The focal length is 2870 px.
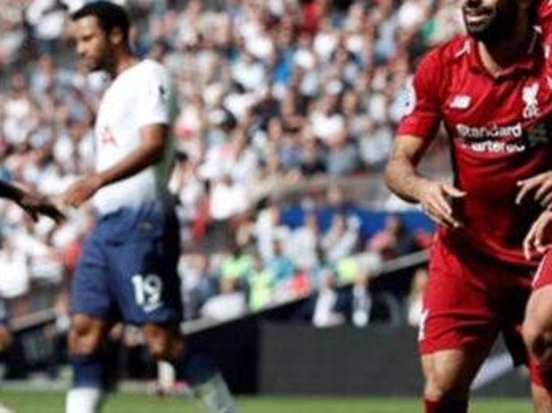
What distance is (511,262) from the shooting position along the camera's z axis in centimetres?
1121

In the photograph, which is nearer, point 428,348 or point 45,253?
point 428,348

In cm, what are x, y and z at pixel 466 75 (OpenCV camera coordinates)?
(74, -51, 1110)

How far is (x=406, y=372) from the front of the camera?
99.5 ft

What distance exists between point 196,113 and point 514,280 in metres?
27.3

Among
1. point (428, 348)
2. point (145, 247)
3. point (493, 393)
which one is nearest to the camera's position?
point (428, 348)

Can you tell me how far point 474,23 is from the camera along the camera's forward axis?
1094 cm

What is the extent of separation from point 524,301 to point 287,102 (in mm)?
26033

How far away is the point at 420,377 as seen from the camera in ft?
98.5

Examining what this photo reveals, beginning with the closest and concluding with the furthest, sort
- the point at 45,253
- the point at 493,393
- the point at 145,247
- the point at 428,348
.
the point at 428,348
the point at 145,247
the point at 493,393
the point at 45,253

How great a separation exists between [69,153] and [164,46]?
335 cm

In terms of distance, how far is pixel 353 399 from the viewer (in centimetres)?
2974

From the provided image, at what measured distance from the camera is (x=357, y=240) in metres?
33.0

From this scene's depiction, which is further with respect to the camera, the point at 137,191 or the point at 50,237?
the point at 50,237

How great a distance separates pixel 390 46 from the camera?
3763 centimetres

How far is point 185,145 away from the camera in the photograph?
37.8m

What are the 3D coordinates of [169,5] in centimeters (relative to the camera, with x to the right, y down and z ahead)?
(-163, -308, 4383)

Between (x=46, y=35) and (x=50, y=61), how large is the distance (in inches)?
61.0

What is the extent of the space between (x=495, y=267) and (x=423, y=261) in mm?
20469

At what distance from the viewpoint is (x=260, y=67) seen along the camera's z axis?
3959 cm

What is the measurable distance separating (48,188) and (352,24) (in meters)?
4.65

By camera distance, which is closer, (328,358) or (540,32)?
(540,32)

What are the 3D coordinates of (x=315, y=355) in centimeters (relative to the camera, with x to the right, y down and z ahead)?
(43, 162, 3116)
